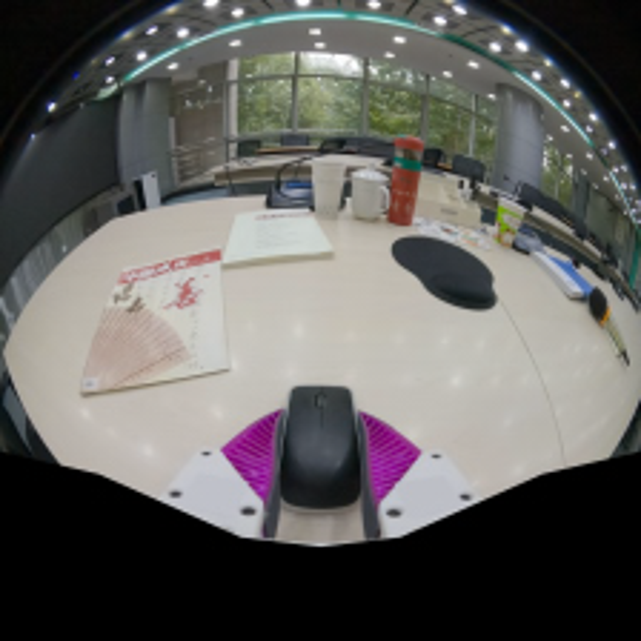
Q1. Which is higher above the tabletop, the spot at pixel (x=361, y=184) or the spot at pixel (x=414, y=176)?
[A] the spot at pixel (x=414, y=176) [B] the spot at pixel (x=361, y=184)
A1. A

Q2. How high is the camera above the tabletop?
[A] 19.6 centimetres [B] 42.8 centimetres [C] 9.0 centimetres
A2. A

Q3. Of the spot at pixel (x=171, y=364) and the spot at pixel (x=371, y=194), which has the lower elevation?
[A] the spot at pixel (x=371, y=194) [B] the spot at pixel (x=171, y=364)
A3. B

